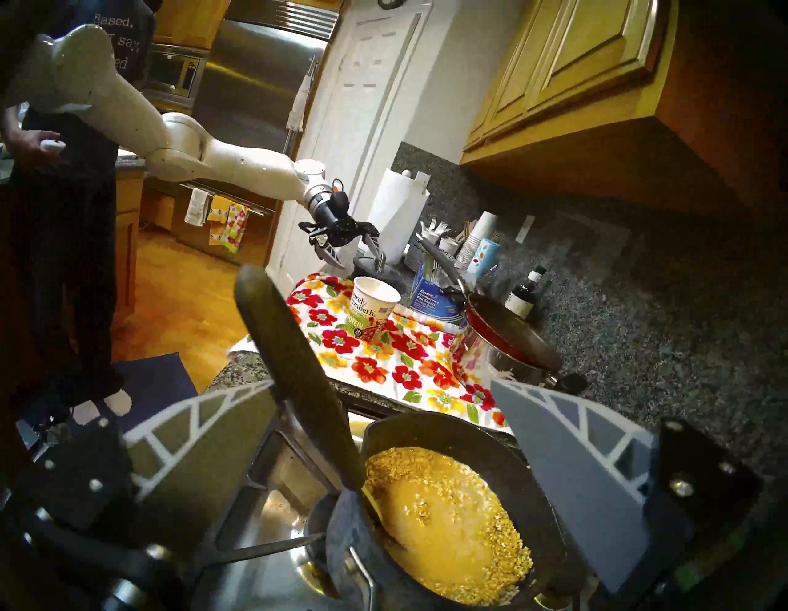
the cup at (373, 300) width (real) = 7.4 centimeters
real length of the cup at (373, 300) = 12.0 centimeters
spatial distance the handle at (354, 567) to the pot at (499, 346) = 39.1 centimeters
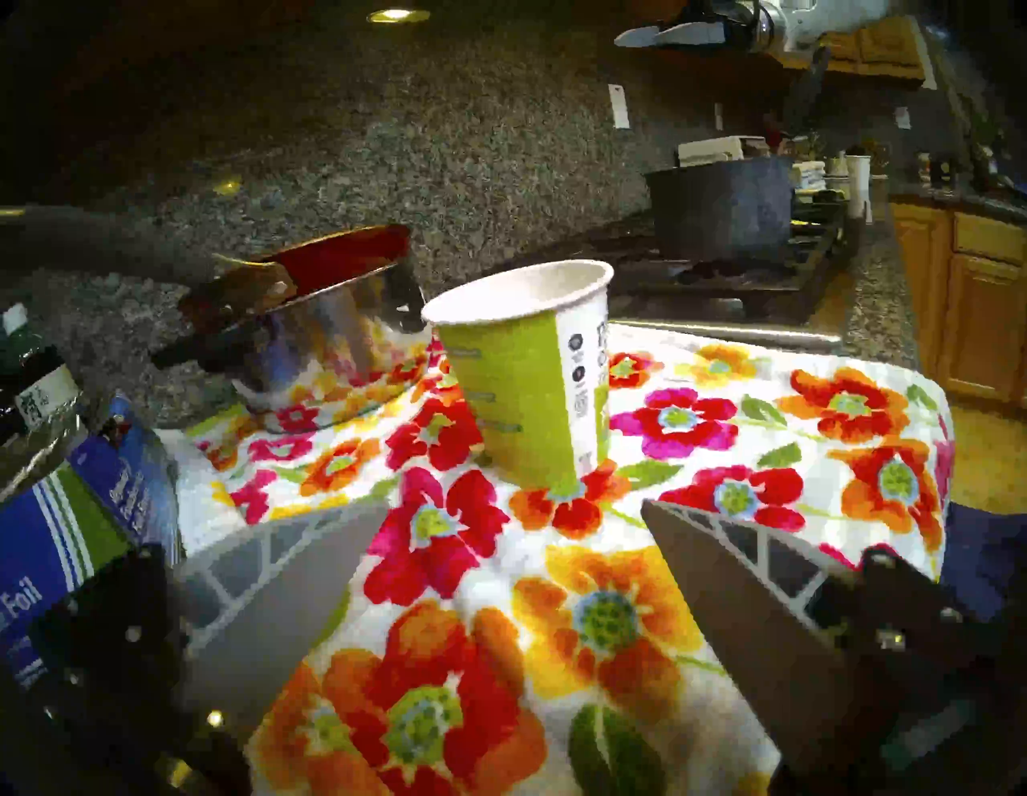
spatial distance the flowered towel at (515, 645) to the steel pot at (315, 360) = 23.8 centimeters
